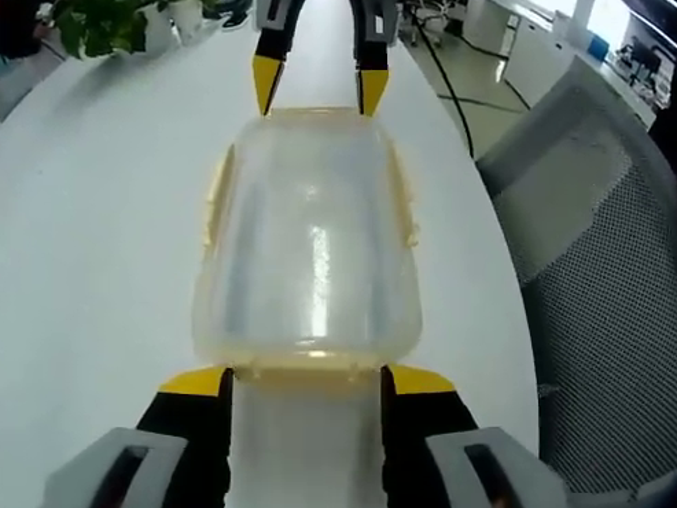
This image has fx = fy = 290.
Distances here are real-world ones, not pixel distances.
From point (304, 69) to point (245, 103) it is 12.5 cm.
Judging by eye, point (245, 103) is 32.6 cm from the camera.
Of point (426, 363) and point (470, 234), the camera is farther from point (470, 234).
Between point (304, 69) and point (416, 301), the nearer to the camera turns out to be point (416, 301).
